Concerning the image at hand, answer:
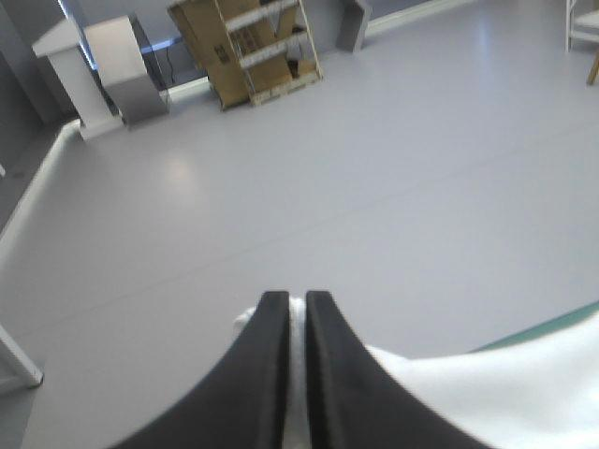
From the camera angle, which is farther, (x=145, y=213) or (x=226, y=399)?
(x=145, y=213)

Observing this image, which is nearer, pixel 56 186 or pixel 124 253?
pixel 124 253

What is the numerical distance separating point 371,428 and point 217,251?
234.3 cm

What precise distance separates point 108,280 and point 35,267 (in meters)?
0.66

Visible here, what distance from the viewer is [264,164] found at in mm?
3075

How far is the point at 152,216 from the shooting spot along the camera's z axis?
2886 mm

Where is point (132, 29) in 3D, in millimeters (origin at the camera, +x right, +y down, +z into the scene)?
(-1563, -1652, 4472)

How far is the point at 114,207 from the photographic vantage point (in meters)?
3.17

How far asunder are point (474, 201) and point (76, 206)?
106.66 inches

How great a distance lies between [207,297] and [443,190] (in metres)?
1.22

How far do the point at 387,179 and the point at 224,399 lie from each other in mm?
2441

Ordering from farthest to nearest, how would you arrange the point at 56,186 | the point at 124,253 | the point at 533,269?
the point at 56,186 > the point at 124,253 > the point at 533,269

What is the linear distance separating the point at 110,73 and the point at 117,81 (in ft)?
0.43

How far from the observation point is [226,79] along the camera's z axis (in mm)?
4331

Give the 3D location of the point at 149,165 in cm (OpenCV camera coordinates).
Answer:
(-115.2, -28.7, 365.5)

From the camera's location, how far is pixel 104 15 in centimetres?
485.8

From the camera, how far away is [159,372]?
1.80 metres

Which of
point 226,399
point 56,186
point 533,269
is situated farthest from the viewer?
point 56,186

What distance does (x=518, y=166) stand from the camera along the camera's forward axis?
2.24 metres

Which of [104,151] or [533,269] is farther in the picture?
[104,151]

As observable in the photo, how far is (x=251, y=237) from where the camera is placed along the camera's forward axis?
93.37 inches

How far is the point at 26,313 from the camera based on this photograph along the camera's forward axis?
93.95 inches

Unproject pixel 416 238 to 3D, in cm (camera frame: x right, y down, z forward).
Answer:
(51.6, 16.0, 197.3)
